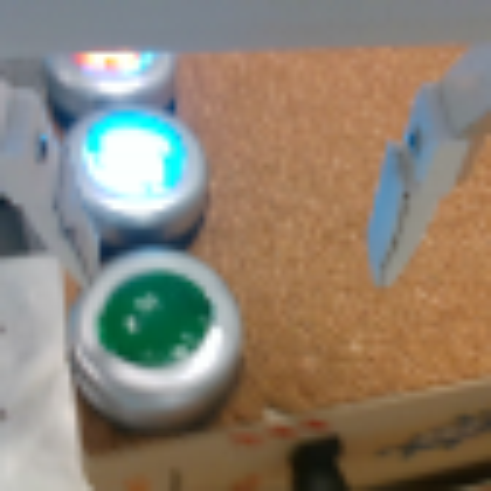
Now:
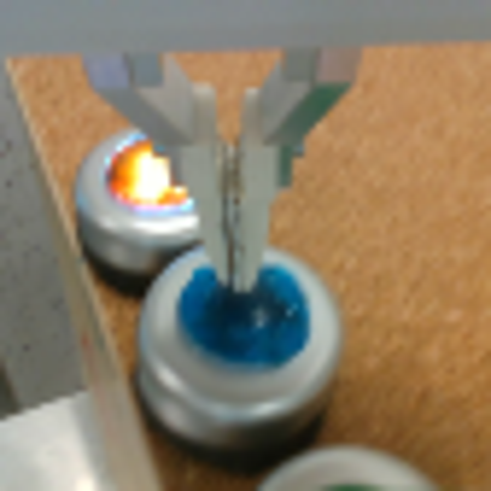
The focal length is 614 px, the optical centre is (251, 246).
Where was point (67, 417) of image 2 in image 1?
[51, 269]
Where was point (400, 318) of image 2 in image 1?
[271, 198]
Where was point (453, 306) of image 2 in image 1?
[315, 198]
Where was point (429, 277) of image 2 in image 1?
[306, 174]
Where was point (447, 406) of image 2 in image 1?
[280, 261]
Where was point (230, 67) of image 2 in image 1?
out of view
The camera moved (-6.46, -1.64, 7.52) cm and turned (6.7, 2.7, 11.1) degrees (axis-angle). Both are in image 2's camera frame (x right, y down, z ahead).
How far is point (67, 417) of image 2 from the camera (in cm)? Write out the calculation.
Match in image 1: (51, 269)
Lens distortion: small
Without the rotation = (51, 269) rotated by (-6.7, -2.7, -11.1) degrees = (31, 385)
Parallax in x = 31 − 67 = -36 px
Pixels from centre = 31 − 251 = -220 px
Depth = (focal length × move right − pixels from centre × move ahead) / parallax = (614 × (-6.46) − (-220) × 7.52) / (-36) = (-3966.44 − (-1654.4)) / (-36) = -2312.04 / (-36) = 64.2 cm
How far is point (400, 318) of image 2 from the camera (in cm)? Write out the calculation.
Match in image 1: (271, 198)
Lens distortion: small
Without the rotation = (271, 198) rotated by (-6.7, -2.7, -11.1) degrees = (240, 269)
Parallax in x = 240 − 400 = -160 px
Pixels from centre = 240 − 251 = -11 px
Depth = (focal length × move right − pixels from centre × move ahead) / parallax = (614 × (-6.46) − (-11) × 7.52) / (-160) = (-3966.44 − (-82.72)) / (-160) = -3883.72 / (-160) = 24.3 cm
